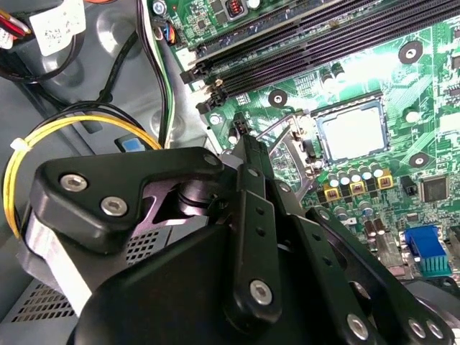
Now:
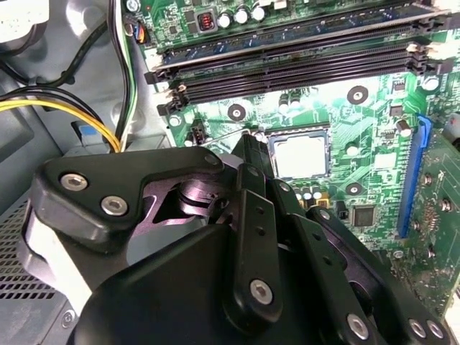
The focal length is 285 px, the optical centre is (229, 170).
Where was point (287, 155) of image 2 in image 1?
[339, 134]
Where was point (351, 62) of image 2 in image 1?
[397, 16]
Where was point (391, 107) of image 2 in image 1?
[453, 58]
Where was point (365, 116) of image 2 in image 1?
[422, 75]
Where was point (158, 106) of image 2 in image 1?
[197, 105]
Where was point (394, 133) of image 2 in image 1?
[459, 88]
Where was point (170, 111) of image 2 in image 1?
[211, 108]
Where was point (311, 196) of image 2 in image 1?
[371, 175]
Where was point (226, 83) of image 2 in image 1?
[262, 69]
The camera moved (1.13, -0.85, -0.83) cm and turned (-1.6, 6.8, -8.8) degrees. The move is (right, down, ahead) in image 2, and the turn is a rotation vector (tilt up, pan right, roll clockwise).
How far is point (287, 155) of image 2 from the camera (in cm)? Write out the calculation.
In image 1: (339, 134)
Lens distortion: small
Corrected for the turn = (339, 134) rotated by (1.6, -6.8, 8.8) degrees = (307, 142)
Shift in x = 307 - 287 = 20 px
Pixels from centre = 307 - 229 = 78 px
Depth = (focal length * move right - pixels from centre * move ahead) / shift = (285 * 1.13 - 78 * (-0.83)) / 20 = (322.05 - (-64.74)) / 20 = 386.79 / 20 = 19.3 cm
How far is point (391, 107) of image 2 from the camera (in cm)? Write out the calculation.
In image 1: (453, 58)
Lens distortion: small
Corrected for the turn = (453, 58) rotated by (1.6, -6.8, 8.8) degrees = (418, 89)
Shift in x = 418 - 391 = 27 px
Pixels from centre = 418 - 229 = 189 px
Depth = (focal length * move right - pixels from centre * move ahead) / shift = (285 * 1.13 - 189 * (-0.83)) / 27 = (322.05 - (-156.87)) / 27 = 478.92 / 27 = 17.7 cm
